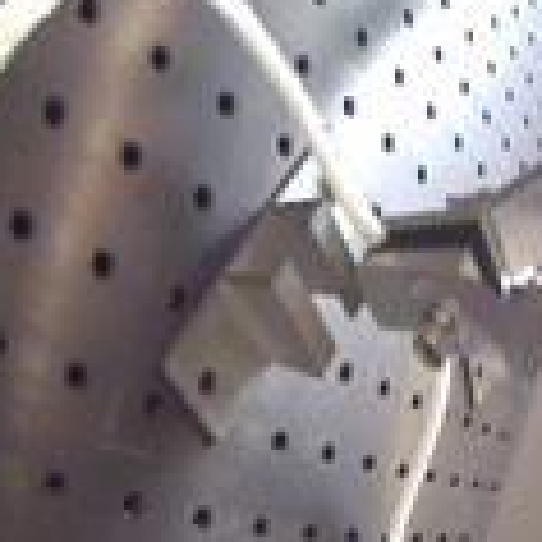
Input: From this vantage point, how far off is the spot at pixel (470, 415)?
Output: 9.5in
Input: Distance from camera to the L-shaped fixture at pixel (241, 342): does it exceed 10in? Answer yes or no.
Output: No
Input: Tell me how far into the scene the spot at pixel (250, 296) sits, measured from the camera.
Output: 5.6in
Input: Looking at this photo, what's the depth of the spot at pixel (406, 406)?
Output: 8.2in
